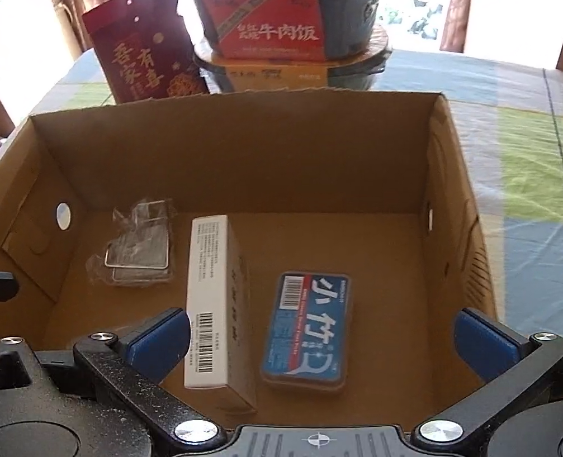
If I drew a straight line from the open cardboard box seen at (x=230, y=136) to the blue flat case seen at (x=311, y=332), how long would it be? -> 15.7 centimetres.
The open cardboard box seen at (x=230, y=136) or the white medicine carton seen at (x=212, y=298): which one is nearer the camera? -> The white medicine carton.
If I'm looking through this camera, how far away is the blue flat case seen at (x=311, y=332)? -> 27.3 centimetres.
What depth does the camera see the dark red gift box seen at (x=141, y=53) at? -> 40.1 centimetres.
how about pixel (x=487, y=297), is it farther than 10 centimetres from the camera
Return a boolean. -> True
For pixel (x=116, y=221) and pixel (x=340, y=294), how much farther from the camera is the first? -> 10.4 centimetres.
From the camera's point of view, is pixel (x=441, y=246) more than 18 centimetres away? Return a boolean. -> True
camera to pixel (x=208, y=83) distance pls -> 49.1 centimetres.
